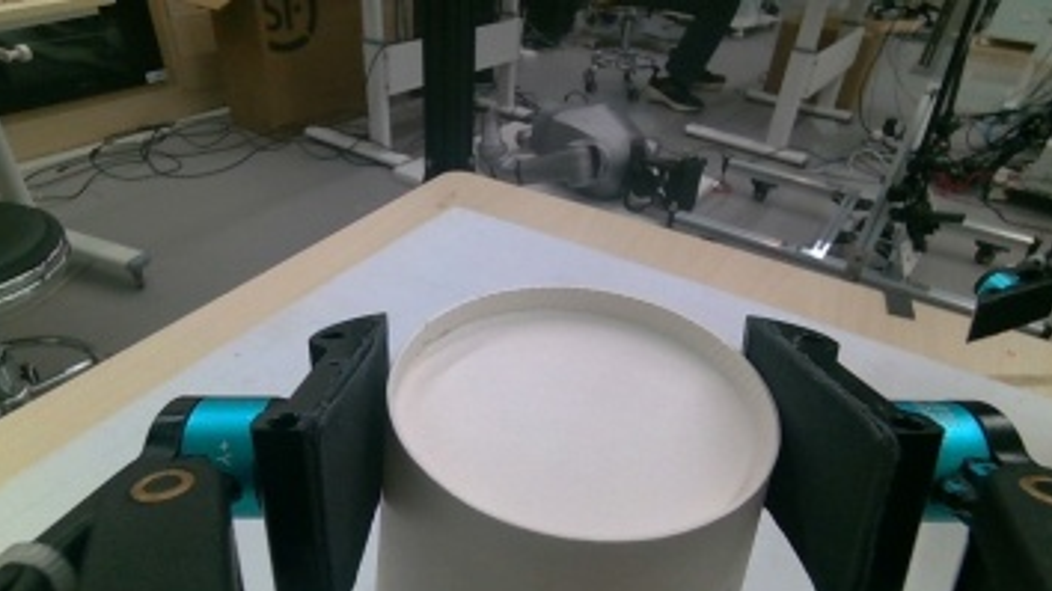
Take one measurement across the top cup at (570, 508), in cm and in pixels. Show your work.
Real size ≈ 4.7 cm
Edges: (384, 492), (757, 525)
Size in pixels = √((757 − 384)² + (525 − 492)²) = 374 px
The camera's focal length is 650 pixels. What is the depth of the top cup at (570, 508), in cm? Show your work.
Depth = focal length × real size ÷ size in pixels = 650 × 4.7 ÷ 374 = 8.2 cm
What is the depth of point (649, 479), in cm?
7.8
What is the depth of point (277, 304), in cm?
47.4
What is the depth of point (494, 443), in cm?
8.1
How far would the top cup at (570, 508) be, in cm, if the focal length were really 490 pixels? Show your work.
Depth = focal length × real size ÷ size in pixels = 490 × 4.7 ÷ 374 = 6.2 cm
